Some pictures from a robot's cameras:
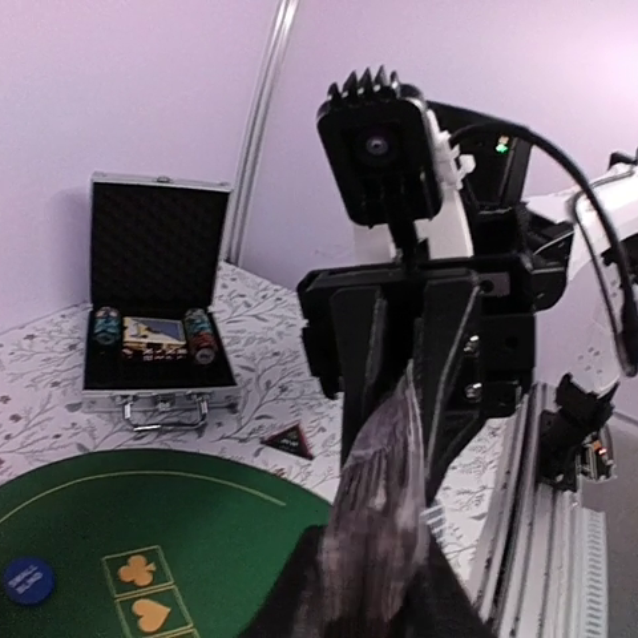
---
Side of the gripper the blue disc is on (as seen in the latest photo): left
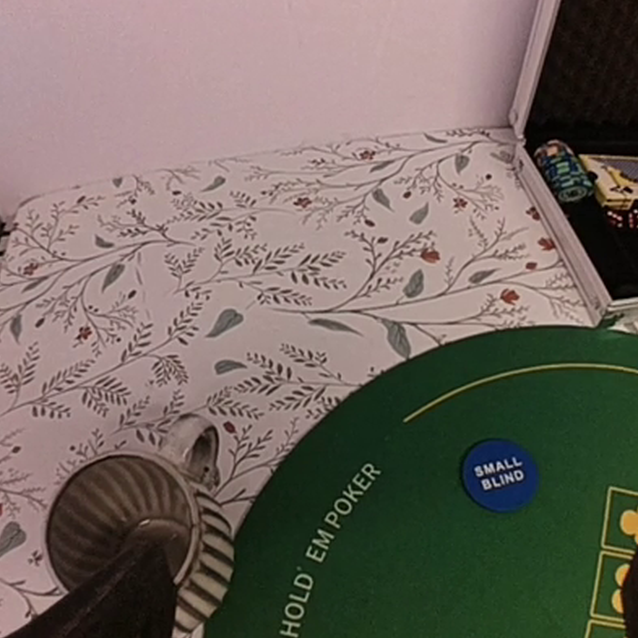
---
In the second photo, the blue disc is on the right.
